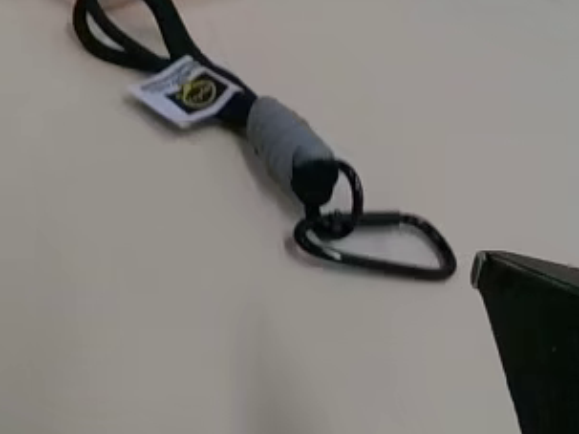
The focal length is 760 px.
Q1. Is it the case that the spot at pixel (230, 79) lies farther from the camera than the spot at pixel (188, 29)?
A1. no

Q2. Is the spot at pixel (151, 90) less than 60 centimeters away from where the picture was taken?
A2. yes

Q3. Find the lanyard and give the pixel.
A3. (249, 123)

